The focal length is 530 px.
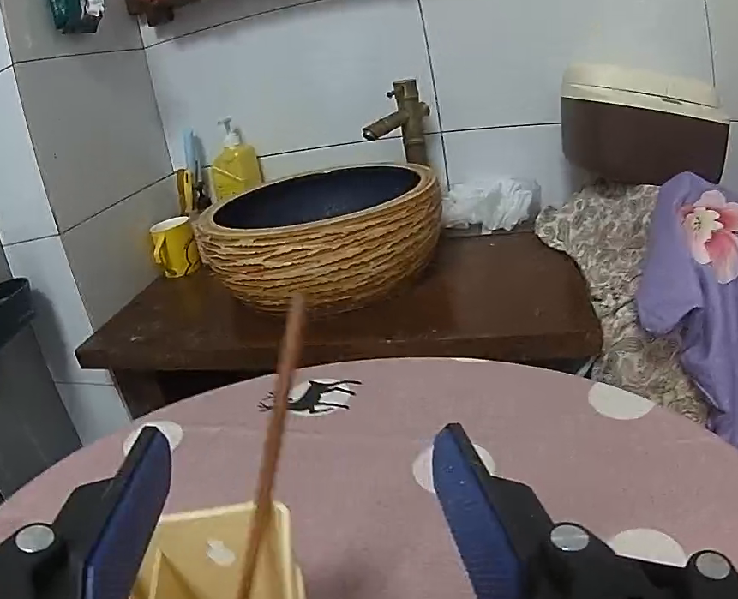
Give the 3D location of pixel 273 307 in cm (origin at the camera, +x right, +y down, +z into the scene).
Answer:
(-13.6, 1.1, 74.3)

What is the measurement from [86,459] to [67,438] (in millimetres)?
536

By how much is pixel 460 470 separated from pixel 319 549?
32.5 centimetres

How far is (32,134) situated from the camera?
688mm

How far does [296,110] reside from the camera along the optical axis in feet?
3.33

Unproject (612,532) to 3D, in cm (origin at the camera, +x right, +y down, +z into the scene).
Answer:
(19.2, 17.6, 34.6)

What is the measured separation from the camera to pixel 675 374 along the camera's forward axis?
1.937 feet

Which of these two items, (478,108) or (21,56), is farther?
(478,108)

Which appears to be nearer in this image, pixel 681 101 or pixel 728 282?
pixel 728 282

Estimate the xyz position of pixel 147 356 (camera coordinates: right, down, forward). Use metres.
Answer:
(-0.330, 0.086, 0.739)

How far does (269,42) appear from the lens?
3.137ft

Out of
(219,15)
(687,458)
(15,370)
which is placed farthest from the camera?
(219,15)

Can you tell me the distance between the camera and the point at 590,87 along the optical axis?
730 millimetres

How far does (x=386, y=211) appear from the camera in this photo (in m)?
0.68

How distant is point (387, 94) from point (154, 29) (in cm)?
52.8

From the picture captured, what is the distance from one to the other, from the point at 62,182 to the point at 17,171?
0.08 m

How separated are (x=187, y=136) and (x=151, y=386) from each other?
0.56 metres

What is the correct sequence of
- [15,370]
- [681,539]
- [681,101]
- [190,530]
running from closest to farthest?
[190,530]
[681,539]
[681,101]
[15,370]

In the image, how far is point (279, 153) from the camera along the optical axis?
3.477 feet

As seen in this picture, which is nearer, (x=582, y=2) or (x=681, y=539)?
(x=681, y=539)

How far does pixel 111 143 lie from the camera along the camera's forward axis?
0.89m

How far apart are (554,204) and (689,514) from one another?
2.544 feet

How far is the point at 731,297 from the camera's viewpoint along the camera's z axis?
52.2 cm
